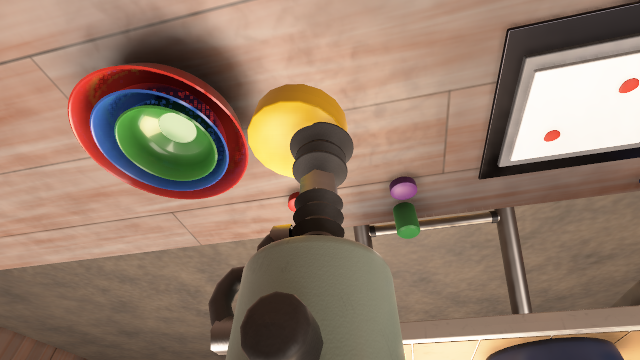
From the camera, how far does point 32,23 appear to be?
12.43 inches

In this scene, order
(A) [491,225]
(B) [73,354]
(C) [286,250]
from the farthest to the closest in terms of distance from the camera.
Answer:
(B) [73,354], (A) [491,225], (C) [286,250]

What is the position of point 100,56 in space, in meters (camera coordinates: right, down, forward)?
(-0.237, -0.133, 0.340)

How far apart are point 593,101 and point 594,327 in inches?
10.86

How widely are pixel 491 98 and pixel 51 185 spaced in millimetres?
640

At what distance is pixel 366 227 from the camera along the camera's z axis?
3.187ft

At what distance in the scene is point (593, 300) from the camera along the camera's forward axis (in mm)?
2614

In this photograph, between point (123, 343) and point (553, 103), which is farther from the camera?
point (123, 343)

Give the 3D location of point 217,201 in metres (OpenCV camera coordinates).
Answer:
(-0.167, 0.035, 0.514)

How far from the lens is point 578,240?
1976 mm

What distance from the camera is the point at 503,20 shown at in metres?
0.310

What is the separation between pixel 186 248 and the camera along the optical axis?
82.12 inches

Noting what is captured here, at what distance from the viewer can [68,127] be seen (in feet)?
1.341

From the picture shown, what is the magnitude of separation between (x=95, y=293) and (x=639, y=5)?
3.343 meters

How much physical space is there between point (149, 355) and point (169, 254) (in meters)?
2.632

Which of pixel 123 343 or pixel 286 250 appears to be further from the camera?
pixel 123 343

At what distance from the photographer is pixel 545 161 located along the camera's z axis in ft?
1.435

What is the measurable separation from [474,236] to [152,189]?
196.8 centimetres

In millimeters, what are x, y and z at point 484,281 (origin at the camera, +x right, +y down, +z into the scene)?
(1246, 769, 2387)

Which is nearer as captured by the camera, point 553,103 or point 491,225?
point 553,103

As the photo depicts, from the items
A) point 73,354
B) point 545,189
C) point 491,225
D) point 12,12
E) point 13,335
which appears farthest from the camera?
point 73,354

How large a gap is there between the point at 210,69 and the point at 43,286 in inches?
124.52

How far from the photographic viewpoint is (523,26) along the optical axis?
0.310 m
